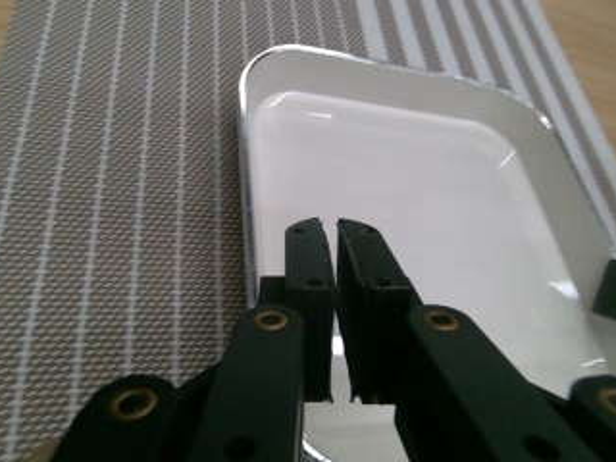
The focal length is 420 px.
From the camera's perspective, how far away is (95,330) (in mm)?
115

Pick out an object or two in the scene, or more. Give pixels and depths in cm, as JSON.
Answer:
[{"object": "white tray", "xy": [424, 193], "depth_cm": 18.0}]

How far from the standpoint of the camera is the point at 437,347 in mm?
63

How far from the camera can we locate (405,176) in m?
0.181

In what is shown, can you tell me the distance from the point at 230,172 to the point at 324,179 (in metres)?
0.037

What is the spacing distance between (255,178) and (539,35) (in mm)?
236

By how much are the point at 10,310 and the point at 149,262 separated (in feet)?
0.125

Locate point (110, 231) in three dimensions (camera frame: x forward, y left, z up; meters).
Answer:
(0.128, 0.062, 0.000)

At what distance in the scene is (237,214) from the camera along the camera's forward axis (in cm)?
14.6

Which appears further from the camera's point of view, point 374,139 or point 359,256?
point 374,139

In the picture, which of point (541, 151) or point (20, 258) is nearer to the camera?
point (20, 258)

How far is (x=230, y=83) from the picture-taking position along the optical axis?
17.1cm

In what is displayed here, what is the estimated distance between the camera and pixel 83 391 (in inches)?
4.26

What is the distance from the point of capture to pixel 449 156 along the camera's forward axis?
19.6 centimetres

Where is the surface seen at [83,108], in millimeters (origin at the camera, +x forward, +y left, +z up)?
(143, 79, 43)

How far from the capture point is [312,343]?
76 millimetres

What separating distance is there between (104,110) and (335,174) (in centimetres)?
8.9

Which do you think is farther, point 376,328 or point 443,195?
point 443,195
